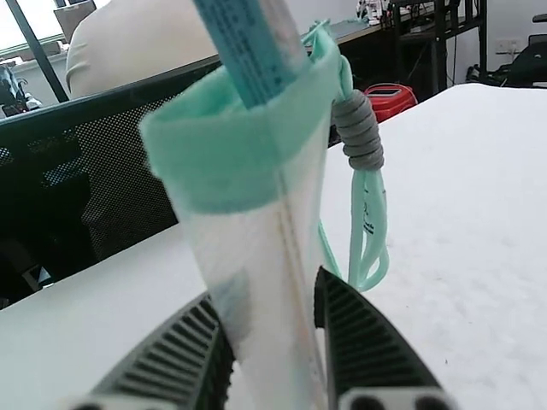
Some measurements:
**Where along the depth axis is the blue ruler at (249, 43), counting from the camera in millimetres?**
78 millimeters.

**Roughly how far is the blue ruler at (249, 43) from the spot at pixel (278, 117) in the actual scene in millimetres?**
16 millimeters.

**the depth at the spot at pixel (197, 176) in millimetres?**
85 millimeters.

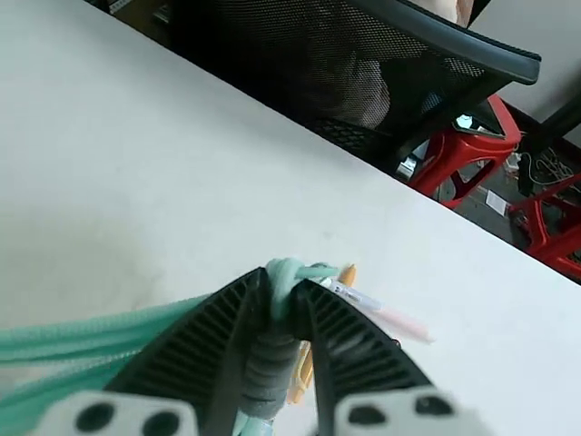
**Where along the depth axis is the spot at pixel (360, 335), counting from the camera in millimetres?**
101 millimeters.

**Roughly how far is the white-pink pen at (385, 313) from the spot at pixel (536, 402) in the actual scene in millimetres?**
201 millimeters.

**the depth at the white-pink pen at (385, 313) in millimetres?**
400 millimeters.

